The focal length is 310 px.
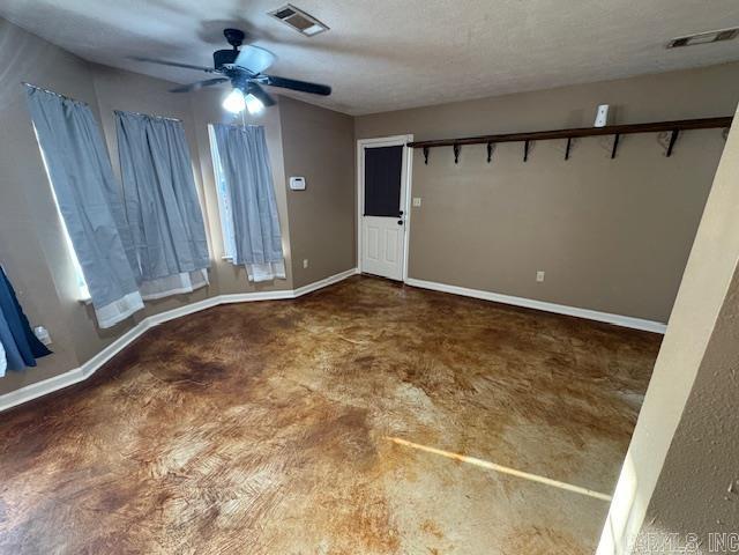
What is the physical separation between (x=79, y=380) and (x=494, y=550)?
9.52ft

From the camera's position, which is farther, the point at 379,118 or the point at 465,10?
the point at 379,118

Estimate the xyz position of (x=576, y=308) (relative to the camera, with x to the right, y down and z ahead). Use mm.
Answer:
(2289, 338, 3408)

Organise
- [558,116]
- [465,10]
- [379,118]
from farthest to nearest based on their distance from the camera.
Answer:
[379,118]
[558,116]
[465,10]

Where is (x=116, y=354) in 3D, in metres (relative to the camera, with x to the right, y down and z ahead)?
(-2.20, 0.67, 2.68)

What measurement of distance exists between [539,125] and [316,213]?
9.07 feet

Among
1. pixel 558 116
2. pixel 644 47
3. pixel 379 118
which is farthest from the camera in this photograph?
pixel 379 118

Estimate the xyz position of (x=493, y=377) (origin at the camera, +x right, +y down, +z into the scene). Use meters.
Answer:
(0.95, 0.77, 2.37)

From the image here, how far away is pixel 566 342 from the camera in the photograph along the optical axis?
2873mm

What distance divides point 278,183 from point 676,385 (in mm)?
3713

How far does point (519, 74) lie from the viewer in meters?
2.75

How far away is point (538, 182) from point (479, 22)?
1956 millimetres

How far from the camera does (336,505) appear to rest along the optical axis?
4.67 ft

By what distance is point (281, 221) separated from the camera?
3.79m

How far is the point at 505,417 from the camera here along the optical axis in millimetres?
1961

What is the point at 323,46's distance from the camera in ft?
7.29

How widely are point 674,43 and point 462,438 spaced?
301 centimetres

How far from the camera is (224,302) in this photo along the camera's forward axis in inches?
149

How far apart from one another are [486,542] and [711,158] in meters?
3.46

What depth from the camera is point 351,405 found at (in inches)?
81.8

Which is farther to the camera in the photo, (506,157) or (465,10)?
(506,157)

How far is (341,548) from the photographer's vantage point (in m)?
1.25

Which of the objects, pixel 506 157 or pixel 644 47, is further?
pixel 506 157
